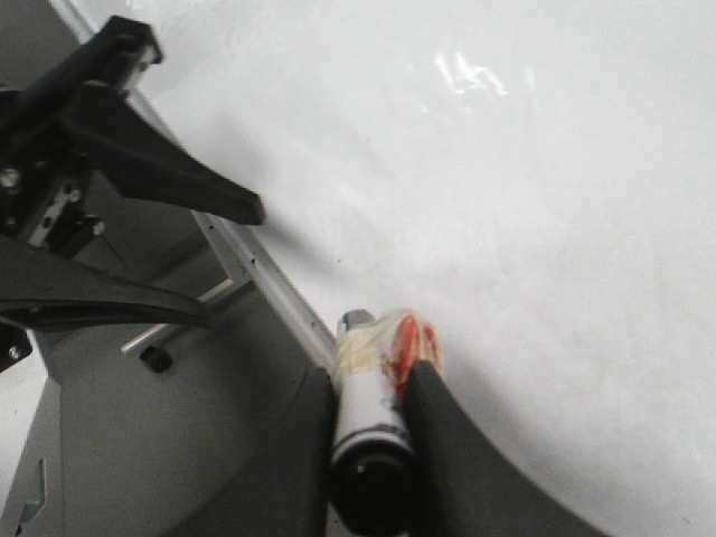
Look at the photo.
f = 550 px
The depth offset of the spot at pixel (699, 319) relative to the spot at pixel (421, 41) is -6.8 cm.
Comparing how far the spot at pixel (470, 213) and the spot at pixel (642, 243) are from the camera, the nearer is the spot at pixel (642, 243).
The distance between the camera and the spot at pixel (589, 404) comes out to 20.5 cm.
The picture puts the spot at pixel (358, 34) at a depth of 27.3 cm.
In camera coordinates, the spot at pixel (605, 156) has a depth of 19.7 cm.
